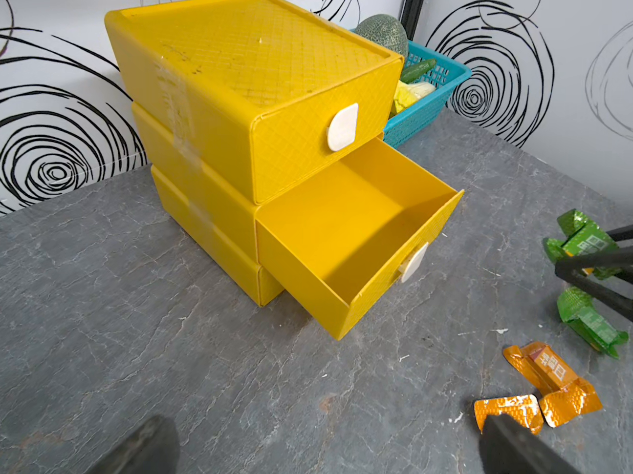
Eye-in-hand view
Say whether the surface at (102, 301) sits closer to the lens than the surface at (575, 245) does. (yes/no) -> no
How far does the camera sit from the surface at (24, 415) (cm)? Leave out the unit. -> 29
dist the surface at (570, 381) to the surface at (575, 245) (cm)? Leave out the unit. -> 15
please estimate depth for the surface at (272, 324)
Report lengths in cm. Leave out the unit. -> 37
How far is the surface at (326, 343) from me, looking through this camera (cm)? Leave out the unit. -> 36
How far back from the lens is the surface at (142, 328) (cm)? Leave out the unit. -> 35
